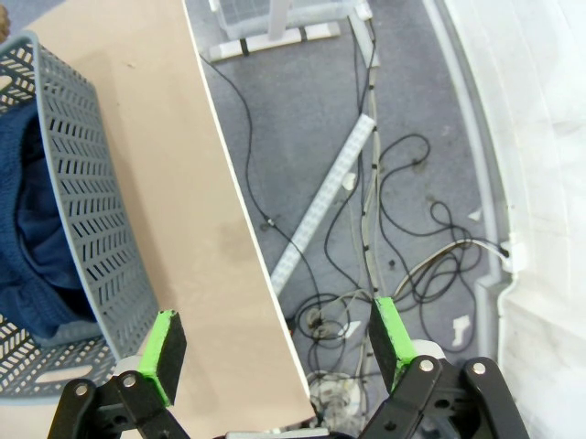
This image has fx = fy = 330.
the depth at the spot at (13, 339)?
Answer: It's 283 millimeters away.
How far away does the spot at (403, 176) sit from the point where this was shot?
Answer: Approximately 1242 millimeters.
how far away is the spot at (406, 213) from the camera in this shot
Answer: It's about 1262 millimeters away.
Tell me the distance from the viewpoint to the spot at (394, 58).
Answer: That's 1178 millimeters.
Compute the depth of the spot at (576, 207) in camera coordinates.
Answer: Maybe 821 millimeters.
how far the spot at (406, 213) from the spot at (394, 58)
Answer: About 632 millimeters apart.
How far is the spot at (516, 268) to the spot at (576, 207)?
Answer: The distance is about 436 millimeters.
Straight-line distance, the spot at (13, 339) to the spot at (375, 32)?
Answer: Close to 1443 millimeters.
